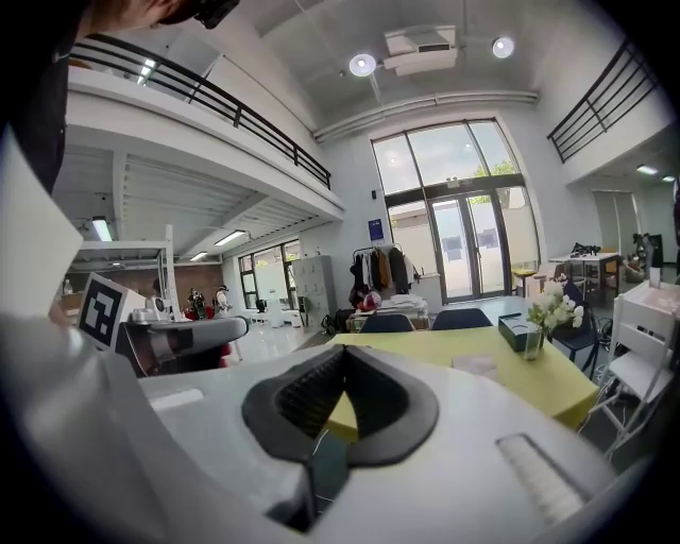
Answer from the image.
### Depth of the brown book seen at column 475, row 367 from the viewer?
0.43 m

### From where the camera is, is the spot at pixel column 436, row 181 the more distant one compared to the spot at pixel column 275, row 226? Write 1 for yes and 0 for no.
0

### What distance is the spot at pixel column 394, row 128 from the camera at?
3.23 m

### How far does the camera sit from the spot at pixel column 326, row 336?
3.05 m

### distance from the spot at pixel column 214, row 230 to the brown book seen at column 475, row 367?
4.25 m

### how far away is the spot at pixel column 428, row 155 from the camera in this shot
3.19 m

